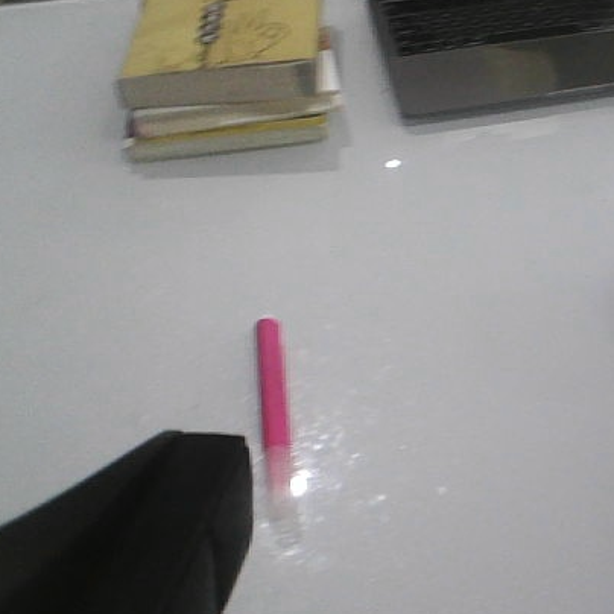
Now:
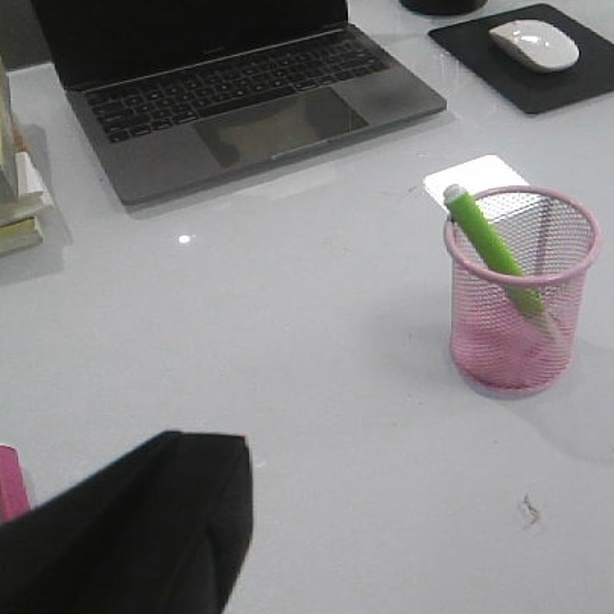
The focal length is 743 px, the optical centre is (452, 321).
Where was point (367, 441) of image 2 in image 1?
[595, 394]
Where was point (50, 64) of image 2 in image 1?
out of view
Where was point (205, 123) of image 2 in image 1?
[491, 50]
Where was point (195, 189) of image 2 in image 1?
[468, 113]
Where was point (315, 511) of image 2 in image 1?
[534, 447]
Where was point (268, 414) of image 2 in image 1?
[503, 343]
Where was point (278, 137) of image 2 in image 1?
[557, 75]
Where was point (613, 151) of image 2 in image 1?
out of view
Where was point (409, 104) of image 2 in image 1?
out of view
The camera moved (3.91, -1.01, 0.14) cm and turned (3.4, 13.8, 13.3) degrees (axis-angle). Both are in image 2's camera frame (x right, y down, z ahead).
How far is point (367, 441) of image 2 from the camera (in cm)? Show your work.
In image 1: (595, 394)
Lens distortion: small
Without the rotation = (595, 394) rotated by (-3.4, -13.8, -13.3) degrees = (434, 423)
Shift in x = 434 − 367 = 67 px
Pixels from centre = 434 − 452 = -18 px
Depth = (focal length × move right − pixels from centre × move ahead) / shift = (743 × 3.91 − (-18) × 0.14) / 67 = (2905.13 − (-2.52)) / 67 = 2907.65 / 67 = 43.4 cm
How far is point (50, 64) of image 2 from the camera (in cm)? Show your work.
In image 1: out of view, so can't triangulate
Depth ≈ 76.7 cm
